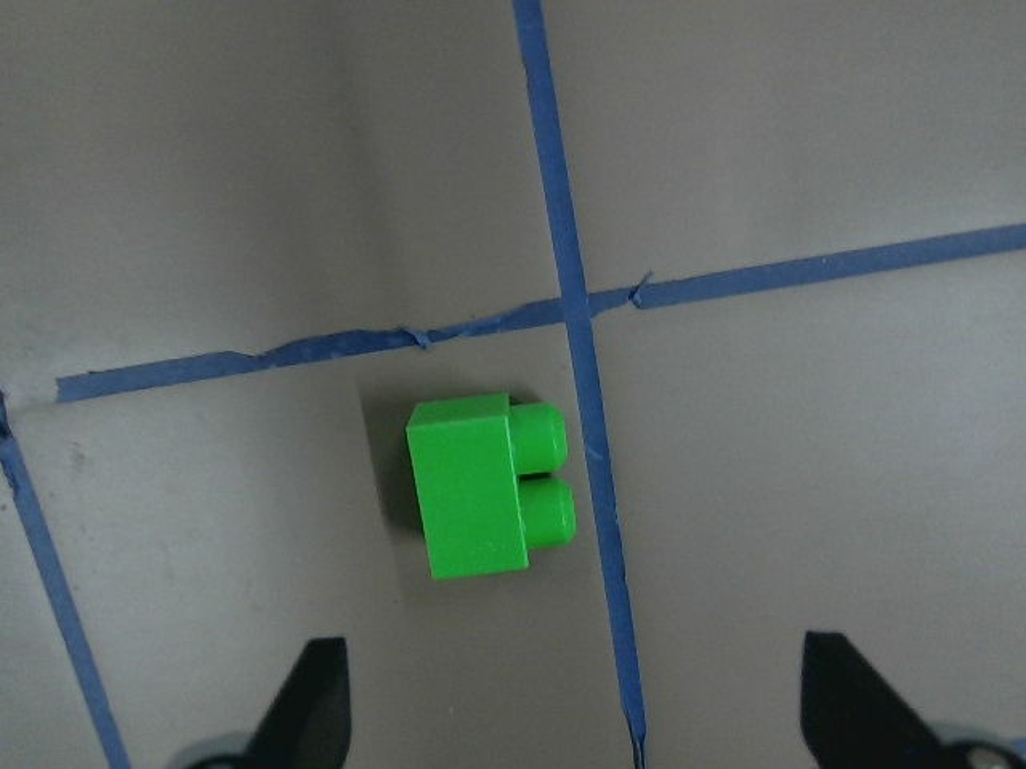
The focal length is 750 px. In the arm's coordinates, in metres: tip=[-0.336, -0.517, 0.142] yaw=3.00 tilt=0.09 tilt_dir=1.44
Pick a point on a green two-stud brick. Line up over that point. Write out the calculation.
Green two-stud brick: at (476, 487)
Where the gripper would land: (547, 473)
Gap right in the image ≈ -0.026 m
Gap up in the image ≈ -0.003 m
Image right, in the arm's axes = (cos(yaw), sin(yaw)) = (cos(3.00), sin(3.00)) = (-0.990, 0.141)
Image up, in the arm's axes = (-sin(yaw), cos(yaw)) = (-0.141, -0.990)
Move = gap right × image right + gap up × image up = -0.026 × (-0.990, 0.141) + (-0.003) × (-0.141, -0.990) = (0.026, -0.001) m
Target = tip + move = (-0.336, -0.517) + (0.026, -0.001) = (-0.310, -0.518) m
Distance to move = √(0.026² + (-0.001)²) = 0.026 m
Lined up to begin with (within 0.02 m)? 0.026 ≥ 0.02, so no
